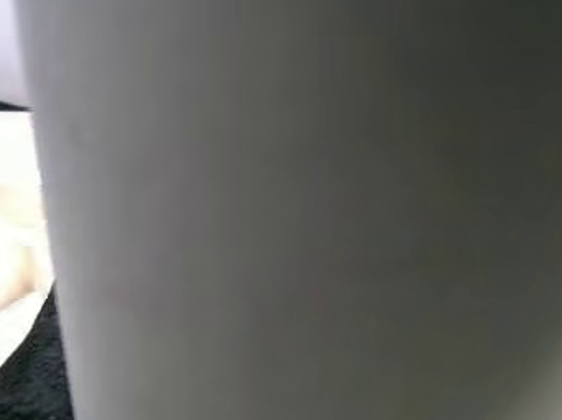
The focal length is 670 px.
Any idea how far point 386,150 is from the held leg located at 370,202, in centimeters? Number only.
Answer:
0.4
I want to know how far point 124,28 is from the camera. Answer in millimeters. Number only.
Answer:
46
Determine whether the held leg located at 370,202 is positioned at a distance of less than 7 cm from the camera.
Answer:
Yep.
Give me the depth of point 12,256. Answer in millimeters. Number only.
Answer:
369
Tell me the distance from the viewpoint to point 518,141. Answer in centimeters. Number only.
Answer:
4.6
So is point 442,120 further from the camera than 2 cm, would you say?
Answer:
Yep.
